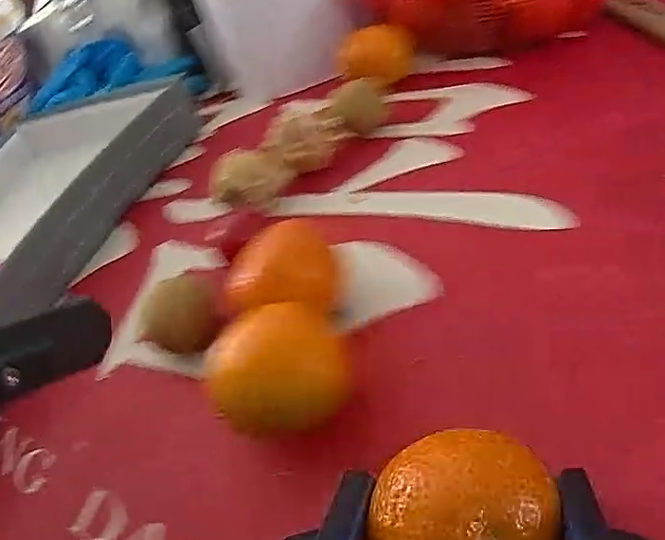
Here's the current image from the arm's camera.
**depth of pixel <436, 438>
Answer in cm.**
It's roughly 10.6 centimeters from the lens.

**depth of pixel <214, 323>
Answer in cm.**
It's roughly 19.2 centimeters from the lens.

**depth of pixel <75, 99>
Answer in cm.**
It's roughly 39.0 centimeters from the lens.

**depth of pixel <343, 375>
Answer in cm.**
It's roughly 14.4 centimeters from the lens.

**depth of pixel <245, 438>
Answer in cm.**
It's roughly 16.2 centimeters from the lens.

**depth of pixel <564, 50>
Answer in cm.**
It's roughly 27.1 centimeters from the lens.

